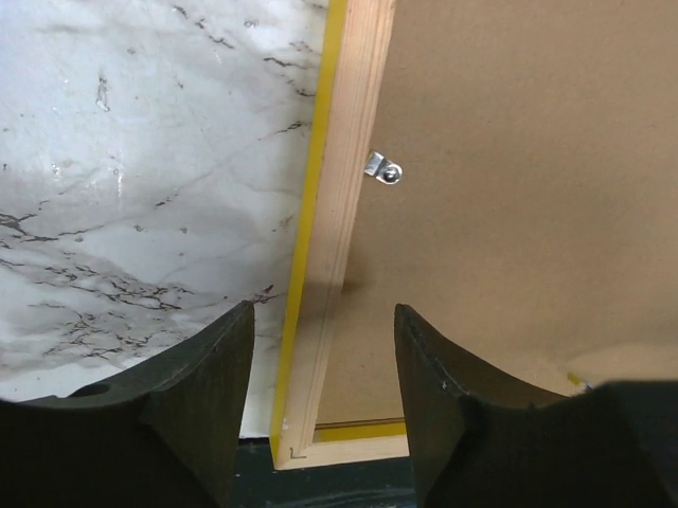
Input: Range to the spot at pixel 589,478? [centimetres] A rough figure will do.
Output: Roughly 4 cm.
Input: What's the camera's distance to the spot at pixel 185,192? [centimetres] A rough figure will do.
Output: Roughly 14 cm.
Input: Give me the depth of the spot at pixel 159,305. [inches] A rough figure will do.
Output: Roughly 6 in.
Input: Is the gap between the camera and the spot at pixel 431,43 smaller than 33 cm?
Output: Yes.
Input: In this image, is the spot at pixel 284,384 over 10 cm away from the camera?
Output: Yes.
